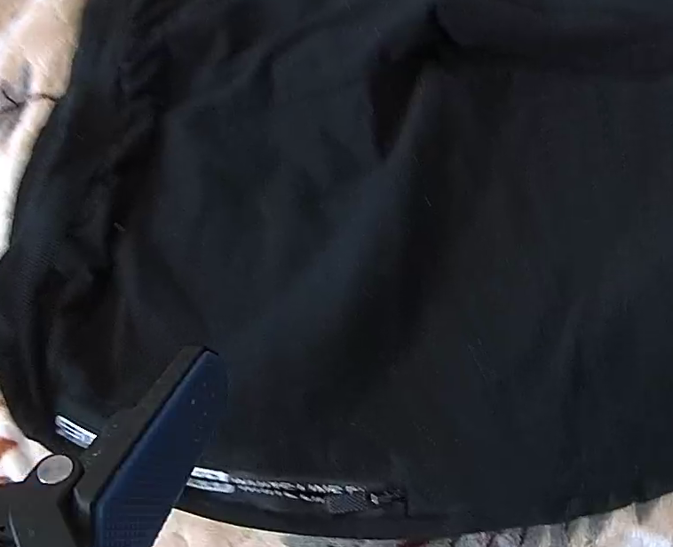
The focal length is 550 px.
Seen from the camera, of the spot at (x=541, y=275) and the spot at (x=502, y=132) the further one is the spot at (x=502, y=132).
Measured from the camera, the farther of the spot at (x=491, y=528) and the spot at (x=80, y=292) is the spot at (x=80, y=292).
Taking depth into account, the spot at (x=502, y=132) and the spot at (x=566, y=0) are 0.09 meters apart.
From where the picture was taken, the spot at (x=486, y=9) is about 0.22 meters away.
From where the picture was taken, the spot at (x=566, y=0) is about 0.23 meters away.
In this image, the depth of the spot at (x=57, y=152) is roughly 0.25 meters.
The 3D distance between the spot at (x=541, y=275) and the spot at (x=57, y=152) comes to 0.23 meters.
